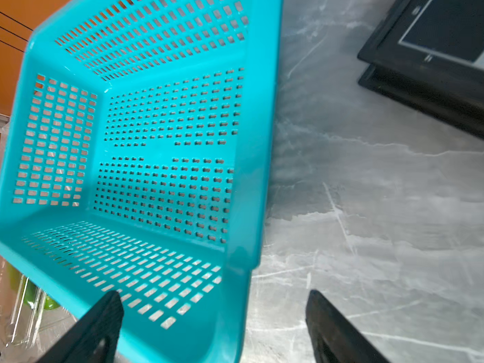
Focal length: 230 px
how far sideways is the teal basket seen at (253, 148) from the tool tip
Report lengths in mm. No need to be exact.
Around 18 mm to the right.
Quick check: fingertips to the teal basket seen at (253, 148), along the approach axis, how far? Report lengths in mm. No need to be exact.
39 mm or so.
From the camera's perspective on the wrist, up or down to point at the teal basket seen at (253, 148)?
Up, as the camera sees it.
